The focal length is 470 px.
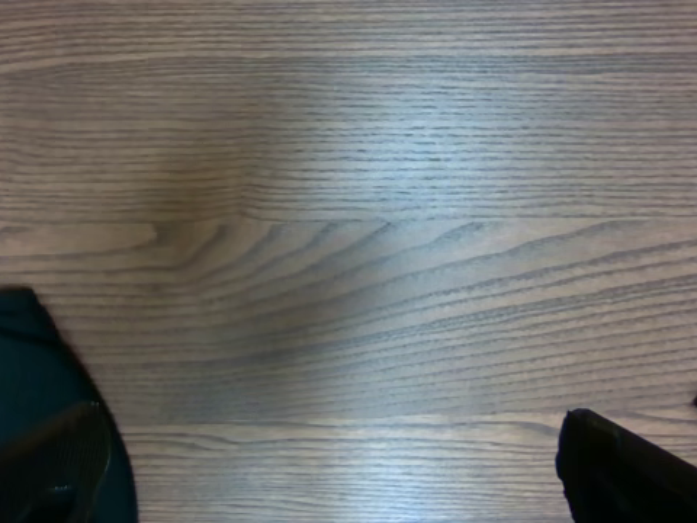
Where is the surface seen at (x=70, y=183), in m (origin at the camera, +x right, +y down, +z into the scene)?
(-0.155, -0.043, 0.258)

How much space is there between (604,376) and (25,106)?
0.371 metres

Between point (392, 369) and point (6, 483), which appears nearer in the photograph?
point (6, 483)

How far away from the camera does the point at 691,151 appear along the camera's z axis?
10.77 inches

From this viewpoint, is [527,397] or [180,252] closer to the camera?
[180,252]

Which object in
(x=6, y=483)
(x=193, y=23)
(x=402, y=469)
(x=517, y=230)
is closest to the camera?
(x=6, y=483)

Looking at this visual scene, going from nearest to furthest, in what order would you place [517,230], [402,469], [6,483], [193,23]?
[6,483]
[193,23]
[517,230]
[402,469]

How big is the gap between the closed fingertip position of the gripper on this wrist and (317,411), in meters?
0.201

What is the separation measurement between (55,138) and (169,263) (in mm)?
91

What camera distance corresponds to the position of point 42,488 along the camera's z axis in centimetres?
7.4

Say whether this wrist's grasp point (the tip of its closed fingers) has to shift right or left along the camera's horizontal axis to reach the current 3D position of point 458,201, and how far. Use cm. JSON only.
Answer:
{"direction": "right", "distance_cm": 6.6}

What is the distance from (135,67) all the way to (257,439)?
0.738 feet

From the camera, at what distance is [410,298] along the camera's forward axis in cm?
27.9

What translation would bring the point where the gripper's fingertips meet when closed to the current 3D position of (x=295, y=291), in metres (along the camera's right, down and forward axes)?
(-0.028, -0.017, 0.179)

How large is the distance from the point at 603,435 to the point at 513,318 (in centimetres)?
20.8

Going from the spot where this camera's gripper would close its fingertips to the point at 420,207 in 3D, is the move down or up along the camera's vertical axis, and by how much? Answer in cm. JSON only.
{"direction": "up", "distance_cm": 6.5}

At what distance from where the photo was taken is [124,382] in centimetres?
27.8

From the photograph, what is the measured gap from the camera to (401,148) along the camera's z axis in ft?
0.868

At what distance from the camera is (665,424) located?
0.301 m

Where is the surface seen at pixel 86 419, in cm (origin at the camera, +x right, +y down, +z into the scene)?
(-4.9, 3.0, 8.7)

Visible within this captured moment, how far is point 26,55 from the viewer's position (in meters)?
0.246

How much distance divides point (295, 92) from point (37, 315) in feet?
0.638

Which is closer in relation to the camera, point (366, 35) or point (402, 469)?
point (366, 35)

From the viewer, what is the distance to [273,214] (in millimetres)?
267

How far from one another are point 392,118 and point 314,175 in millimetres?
53

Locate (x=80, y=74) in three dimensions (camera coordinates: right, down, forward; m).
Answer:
(-0.145, -0.101, 0.249)

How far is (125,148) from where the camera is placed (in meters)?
0.257
